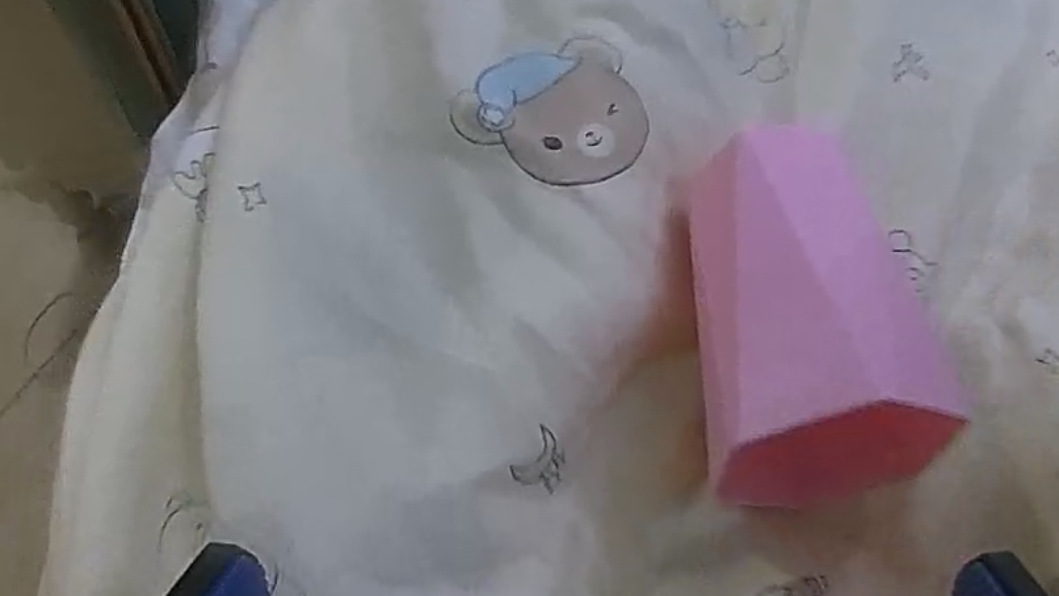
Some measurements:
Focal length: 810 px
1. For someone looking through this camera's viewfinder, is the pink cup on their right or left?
right
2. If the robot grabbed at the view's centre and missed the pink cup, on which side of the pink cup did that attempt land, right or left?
left
